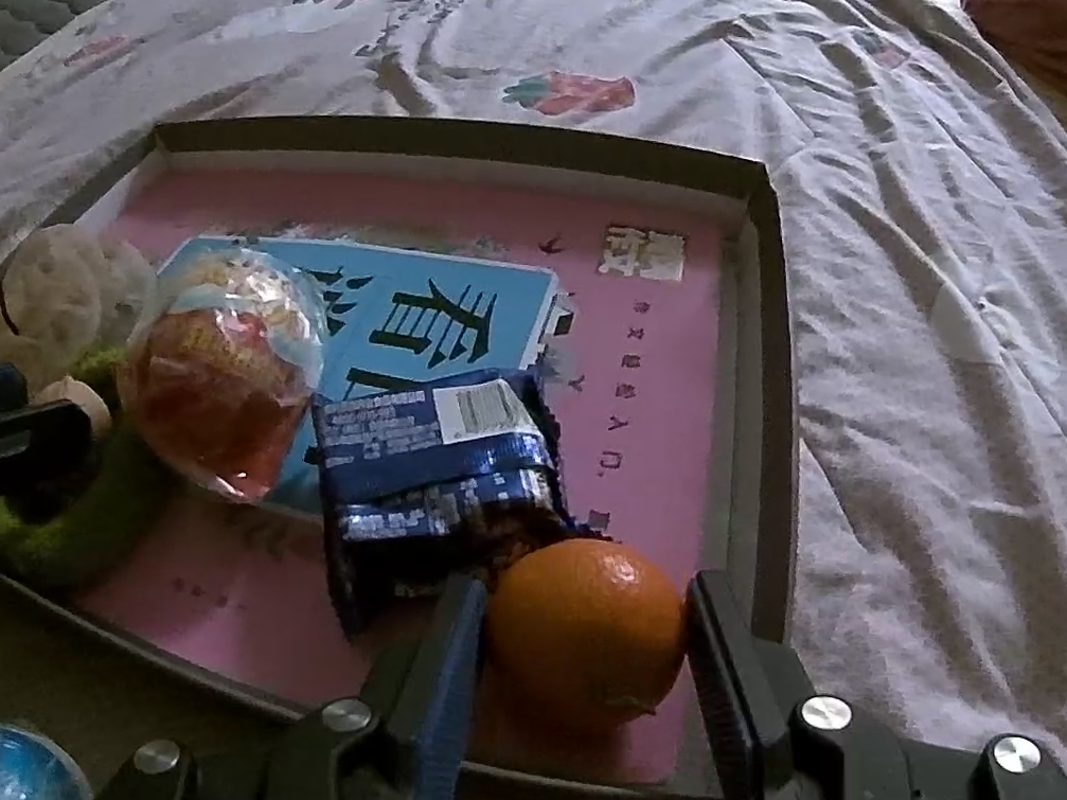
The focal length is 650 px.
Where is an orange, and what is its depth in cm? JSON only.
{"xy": [586, 630], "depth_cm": 9.9}
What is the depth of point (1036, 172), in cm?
32.1
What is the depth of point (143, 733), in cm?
11.9
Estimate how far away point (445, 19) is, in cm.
38.6
